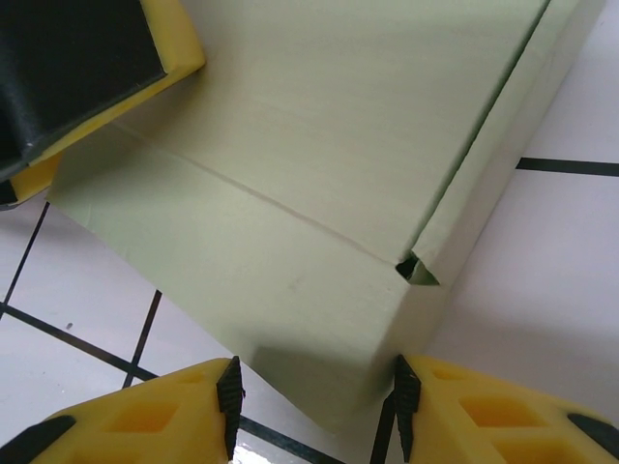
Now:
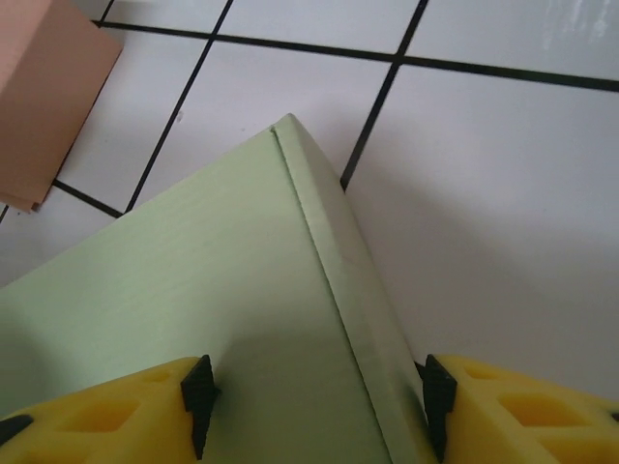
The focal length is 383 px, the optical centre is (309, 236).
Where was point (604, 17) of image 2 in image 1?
out of view
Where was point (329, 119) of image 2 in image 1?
out of view
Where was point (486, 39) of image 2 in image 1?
out of view
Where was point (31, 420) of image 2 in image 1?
on the gripper
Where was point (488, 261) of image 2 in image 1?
out of view
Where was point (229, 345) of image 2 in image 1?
moved
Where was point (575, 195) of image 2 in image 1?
out of view
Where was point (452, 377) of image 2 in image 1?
on the gripper
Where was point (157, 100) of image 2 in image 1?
out of view
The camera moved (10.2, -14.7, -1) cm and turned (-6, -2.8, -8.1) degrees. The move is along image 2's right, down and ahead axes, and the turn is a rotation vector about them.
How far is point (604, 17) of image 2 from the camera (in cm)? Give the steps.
In image 1: out of view, so can't triangulate
Depth by eye ≈ 11.7 cm
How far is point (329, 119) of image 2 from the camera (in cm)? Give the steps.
In image 1: out of view, so can't triangulate
Depth by eye ≈ 14.9 cm
